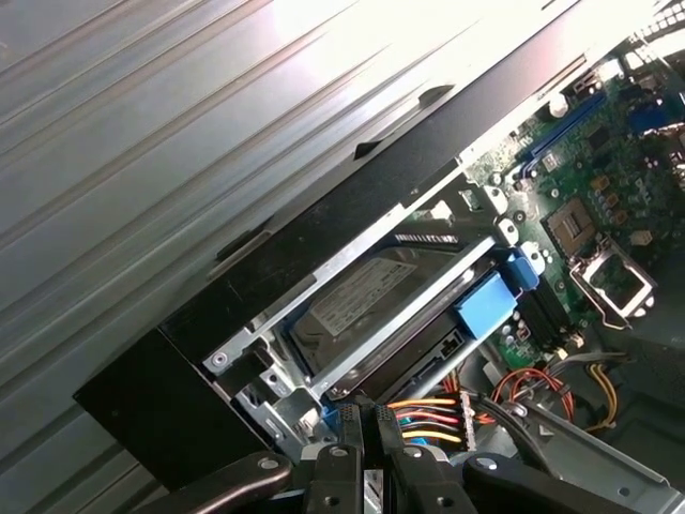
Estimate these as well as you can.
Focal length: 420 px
What's the z-distance of the surface at (225,69) from the camera?
a. 0.166 metres
b. 0.573 metres
c. 1.065 metres
d. 0.309 metres
d
What's the z-distance of the surface at (632,322) from the camera?
a. 0.368 metres
b. 0.107 metres
c. 0.199 metres
d. 0.683 metres
a
What's the z-distance of the surface at (330,295) from the camera?
a. 0.441 metres
b. 0.307 metres
b
What's the z-distance of the surface at (634,253) from the camera?
a. 0.696 metres
b. 1.239 metres
c. 0.391 metres
d. 2.207 metres
c
What's the z-distance of the surface at (36,332) from the camera?
a. 0.138 metres
b. 0.066 metres
c. 0.289 metres
c
What's the z-distance of the surface at (538,236) from the camera?
a. 0.525 metres
b. 0.366 metres
b
How far from the surface at (632,322) is the surface at (330,295)?
a. 0.272 metres
b. 0.140 metres
c. 0.528 metres
a
Estimate depth: the surface at (546,292).
a. 0.798 metres
b. 0.364 metres
c. 0.076 metres
d. 0.166 metres
b
